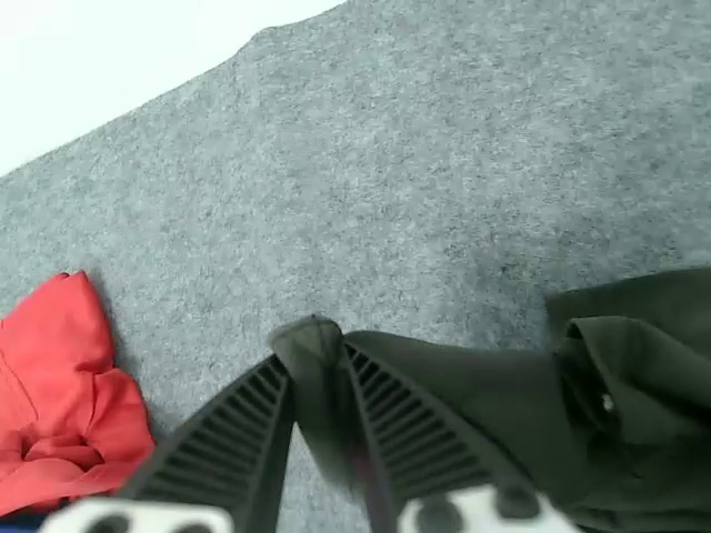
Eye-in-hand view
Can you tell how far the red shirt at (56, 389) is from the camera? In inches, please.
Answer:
That's 11.6 inches.
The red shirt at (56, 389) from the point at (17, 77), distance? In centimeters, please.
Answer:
23.7 centimeters
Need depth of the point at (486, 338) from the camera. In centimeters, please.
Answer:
Around 23.3 centimeters.
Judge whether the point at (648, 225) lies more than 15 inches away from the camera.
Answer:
No
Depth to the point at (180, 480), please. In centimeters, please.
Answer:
8.4 centimeters or so.
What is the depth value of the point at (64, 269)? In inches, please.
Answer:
Looks like 14.7 inches.
